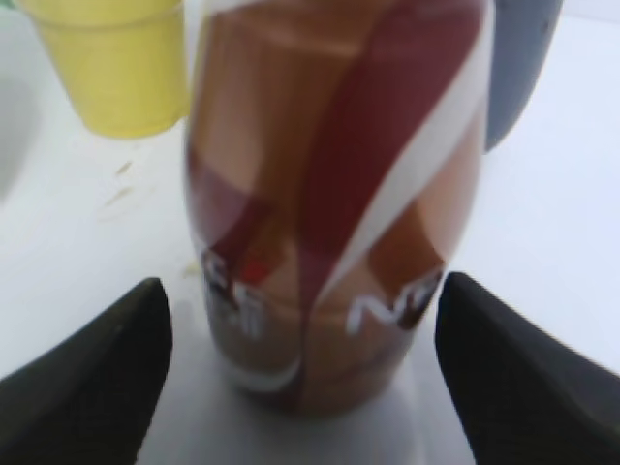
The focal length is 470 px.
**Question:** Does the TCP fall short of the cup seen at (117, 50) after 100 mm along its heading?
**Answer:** no

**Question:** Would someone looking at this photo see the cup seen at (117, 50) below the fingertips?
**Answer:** no

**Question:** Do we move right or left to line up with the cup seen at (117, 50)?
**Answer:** left

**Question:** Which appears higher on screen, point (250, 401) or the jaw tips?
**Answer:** the jaw tips

